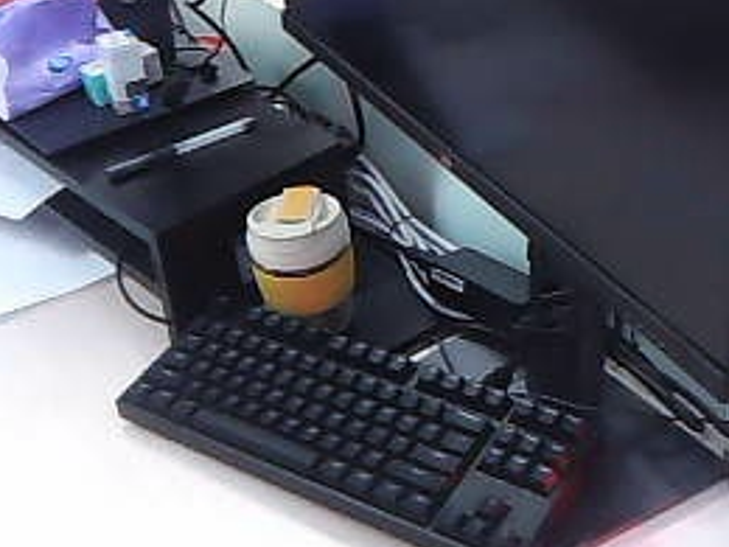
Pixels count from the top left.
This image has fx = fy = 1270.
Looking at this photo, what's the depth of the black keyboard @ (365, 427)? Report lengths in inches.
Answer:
37.2 inches.
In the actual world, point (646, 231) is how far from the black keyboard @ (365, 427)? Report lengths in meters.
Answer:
0.358 meters.
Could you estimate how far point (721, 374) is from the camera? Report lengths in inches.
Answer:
24.9 inches.
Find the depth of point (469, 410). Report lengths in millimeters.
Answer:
938 millimeters.
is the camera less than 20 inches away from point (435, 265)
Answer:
No.
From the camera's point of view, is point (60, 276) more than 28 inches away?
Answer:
Yes.
